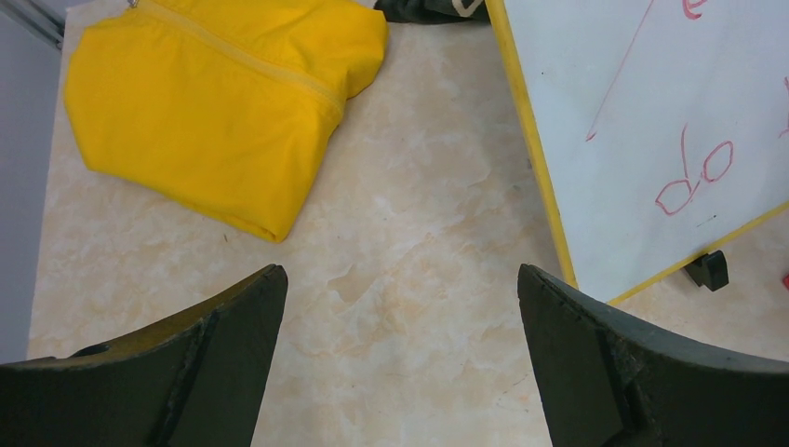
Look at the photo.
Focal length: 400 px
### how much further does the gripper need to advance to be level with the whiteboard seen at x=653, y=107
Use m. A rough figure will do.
0.10 meters

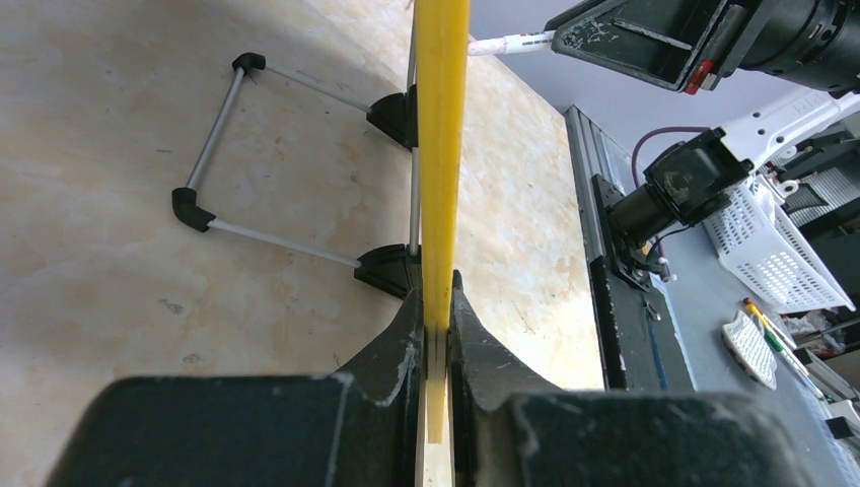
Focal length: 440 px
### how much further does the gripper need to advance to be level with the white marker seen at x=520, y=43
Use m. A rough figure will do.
0.17 meters

